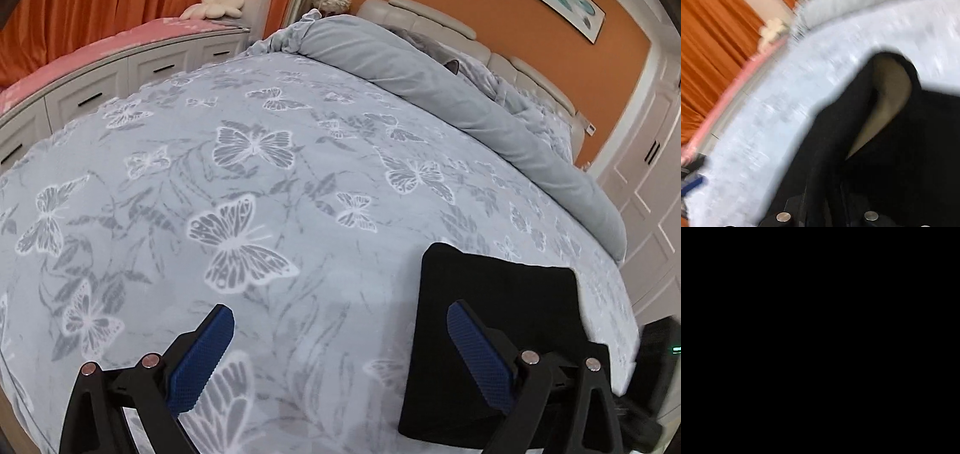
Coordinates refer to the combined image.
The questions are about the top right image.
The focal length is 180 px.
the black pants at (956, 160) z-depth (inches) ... 5
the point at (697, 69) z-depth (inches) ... 65
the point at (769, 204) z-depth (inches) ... 10
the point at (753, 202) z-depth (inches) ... 11
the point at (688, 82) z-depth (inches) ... 61
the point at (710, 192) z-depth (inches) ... 16
